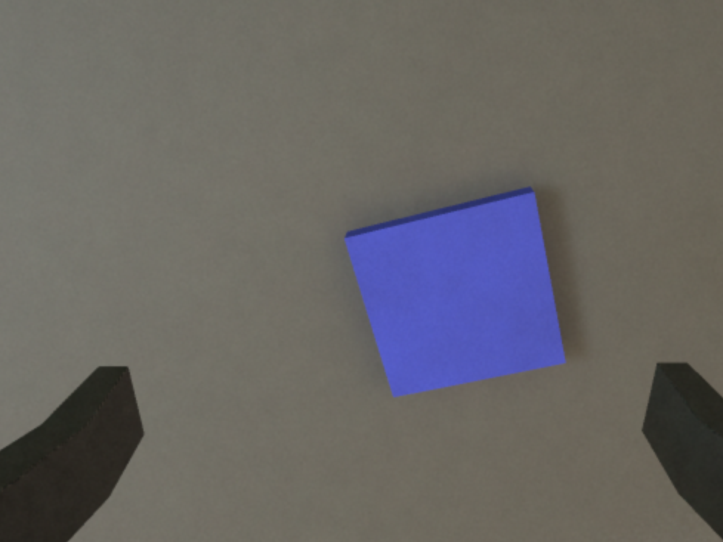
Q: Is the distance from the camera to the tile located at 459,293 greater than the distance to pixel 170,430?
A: no
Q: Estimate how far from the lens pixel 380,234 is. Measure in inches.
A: 8.6 inches
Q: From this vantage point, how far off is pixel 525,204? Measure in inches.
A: 8.2 inches
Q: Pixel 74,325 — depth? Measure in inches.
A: 10.0 inches
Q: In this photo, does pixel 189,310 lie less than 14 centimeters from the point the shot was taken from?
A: no
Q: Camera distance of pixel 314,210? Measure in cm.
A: 22.7 centimeters
